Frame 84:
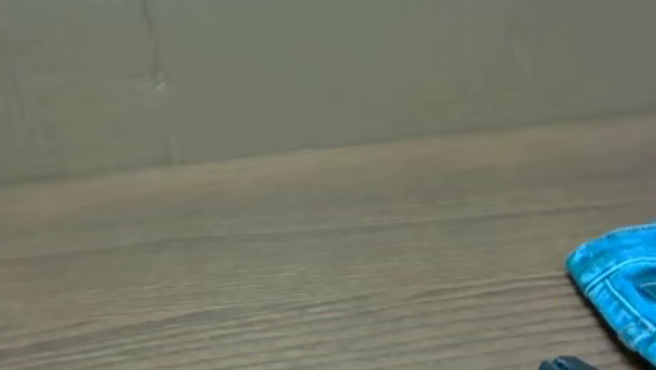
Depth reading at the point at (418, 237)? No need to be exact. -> 0.48 metres.
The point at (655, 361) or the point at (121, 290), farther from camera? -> The point at (121, 290).
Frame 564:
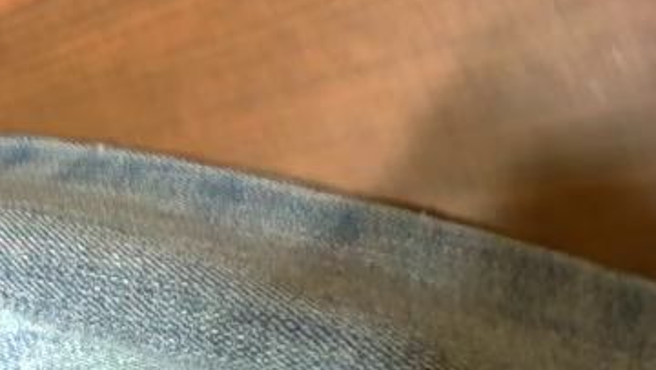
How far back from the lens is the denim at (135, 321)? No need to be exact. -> 0.10 metres.
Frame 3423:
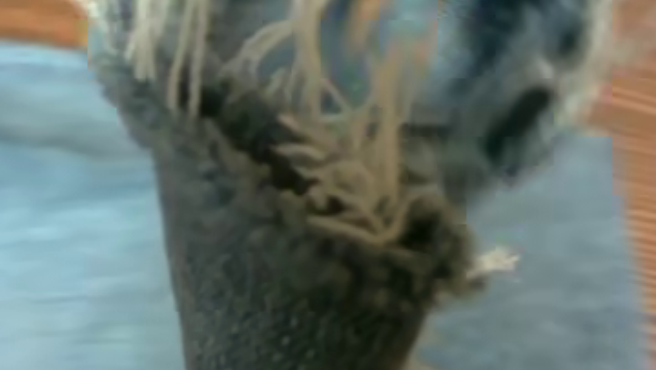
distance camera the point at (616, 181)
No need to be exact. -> 0.31 metres.
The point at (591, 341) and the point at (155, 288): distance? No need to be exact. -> 0.21 metres.
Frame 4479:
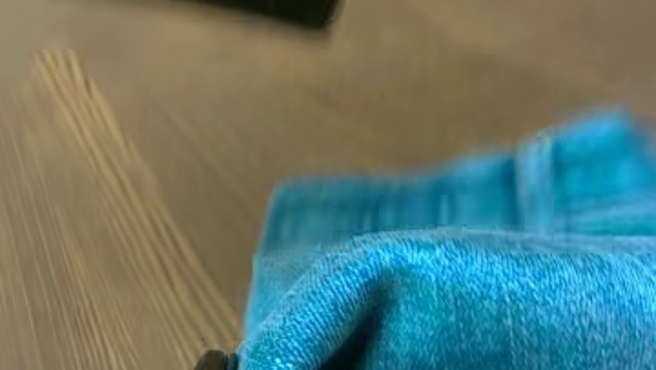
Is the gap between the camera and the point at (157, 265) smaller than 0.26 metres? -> No.
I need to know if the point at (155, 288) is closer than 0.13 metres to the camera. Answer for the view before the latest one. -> No.
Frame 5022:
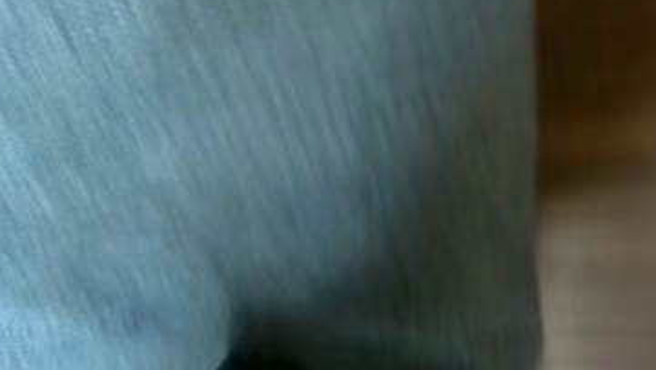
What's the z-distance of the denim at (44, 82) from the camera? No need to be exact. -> 0.08 metres.
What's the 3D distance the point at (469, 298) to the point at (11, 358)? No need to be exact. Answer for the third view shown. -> 0.22 metres.
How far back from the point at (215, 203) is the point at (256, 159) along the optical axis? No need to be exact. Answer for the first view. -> 0.08 metres.
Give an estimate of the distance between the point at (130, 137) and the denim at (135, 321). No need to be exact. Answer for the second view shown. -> 0.04 metres.
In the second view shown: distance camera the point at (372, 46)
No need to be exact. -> 0.10 metres.
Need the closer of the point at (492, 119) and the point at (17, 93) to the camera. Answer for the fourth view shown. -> The point at (492, 119).
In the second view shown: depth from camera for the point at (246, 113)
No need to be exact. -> 0.10 metres.
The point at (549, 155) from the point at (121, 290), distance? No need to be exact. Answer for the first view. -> 0.41 metres.
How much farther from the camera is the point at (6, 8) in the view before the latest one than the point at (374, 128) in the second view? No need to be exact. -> 0.43 metres.
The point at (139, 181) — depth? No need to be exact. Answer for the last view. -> 0.09 metres.
